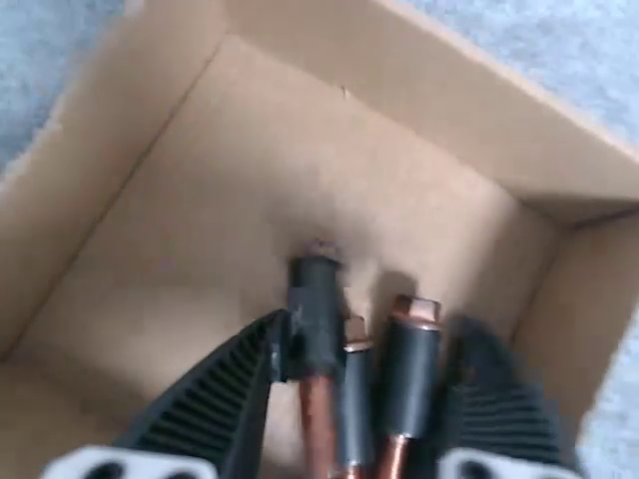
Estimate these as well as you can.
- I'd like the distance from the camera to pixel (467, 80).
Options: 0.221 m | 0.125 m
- 0.125 m
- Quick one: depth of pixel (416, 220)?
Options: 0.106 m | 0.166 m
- 0.166 m
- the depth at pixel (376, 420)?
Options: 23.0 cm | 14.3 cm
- 14.3 cm
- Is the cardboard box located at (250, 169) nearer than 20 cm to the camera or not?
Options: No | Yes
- Yes
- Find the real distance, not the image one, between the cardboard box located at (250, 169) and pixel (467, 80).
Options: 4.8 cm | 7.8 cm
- 7.8 cm
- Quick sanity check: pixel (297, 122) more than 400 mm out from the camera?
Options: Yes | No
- No
